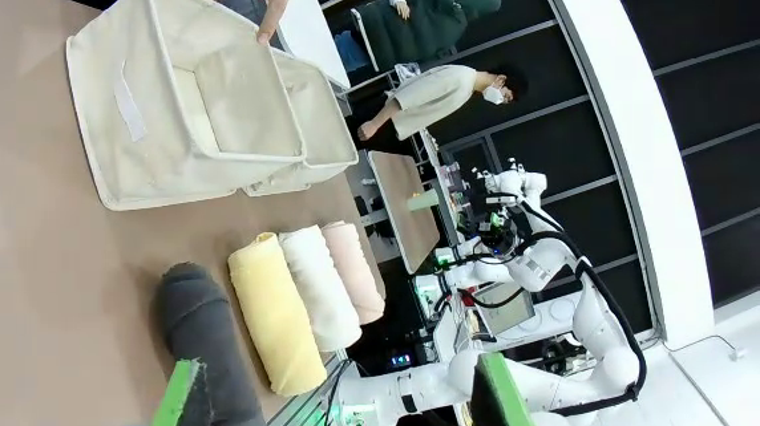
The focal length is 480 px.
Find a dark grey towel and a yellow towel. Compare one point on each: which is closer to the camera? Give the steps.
Dark grey towel: at (194, 311), depth ≈ 46.6 cm
Yellow towel: at (271, 301), depth ≈ 62.3 cm
Compare the depths: 46.6 < 62.3
Closer to the camera: dark grey towel
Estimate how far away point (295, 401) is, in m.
0.973
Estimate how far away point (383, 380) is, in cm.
113.1
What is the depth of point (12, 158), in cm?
37.0
